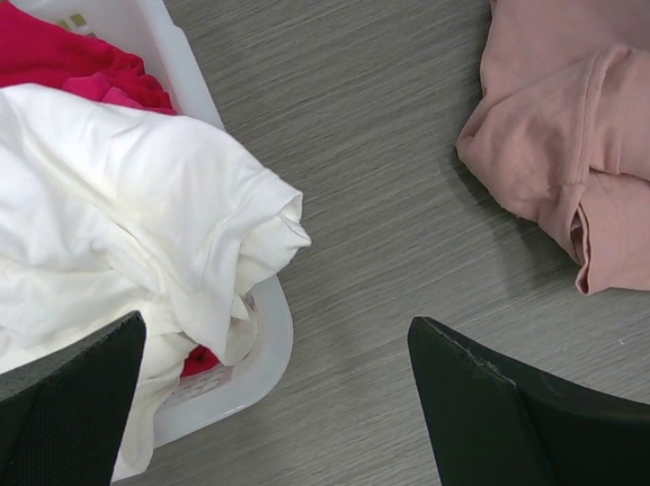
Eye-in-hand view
left/right shift for the red cloth located at column 33, row 51 (millimetres)	left: 146
closest to end effector among the white basket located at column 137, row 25 and the white cloth located at column 80, row 212	white cloth
the pink cloth located at column 555, row 137 lateral offset from jaws (millimetres)	right: 161
the pink cloth located at column 555, row 137 forward offset from fingertips along the approach axis (millimetres)	142
forward reach from the gripper tips to the red cloth located at column 33, row 51 (millimetres)	183
